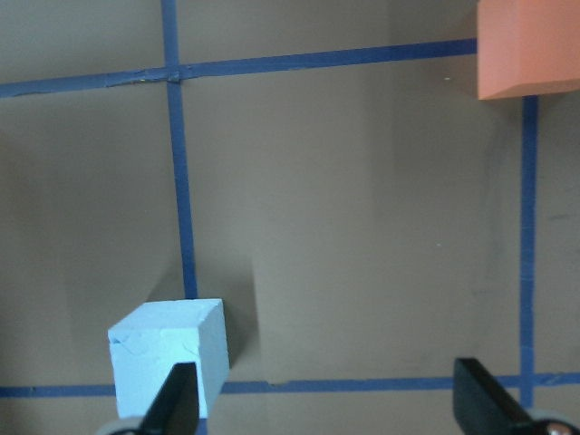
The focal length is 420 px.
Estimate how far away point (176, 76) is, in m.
0.30
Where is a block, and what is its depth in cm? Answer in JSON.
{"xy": [166, 333], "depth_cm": 25.9}
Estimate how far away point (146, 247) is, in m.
0.32
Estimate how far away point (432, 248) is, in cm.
29.7
